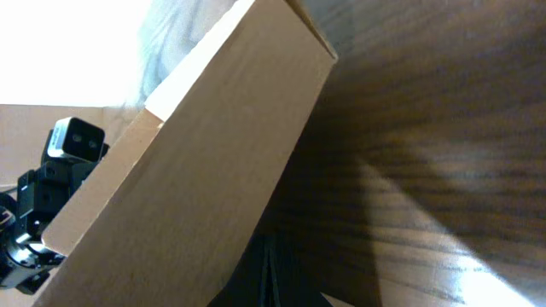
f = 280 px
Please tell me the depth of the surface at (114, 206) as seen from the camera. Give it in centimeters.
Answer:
About 6.3 cm from the camera.
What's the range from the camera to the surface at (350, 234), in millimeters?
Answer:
Roughly 125 mm.
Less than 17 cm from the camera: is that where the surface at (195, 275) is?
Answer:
yep
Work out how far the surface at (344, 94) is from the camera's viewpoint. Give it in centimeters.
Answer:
12.3 cm, roughly.
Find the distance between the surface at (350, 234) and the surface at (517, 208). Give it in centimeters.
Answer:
Best guess: 6.2 cm.
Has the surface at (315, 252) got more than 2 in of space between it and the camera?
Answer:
yep
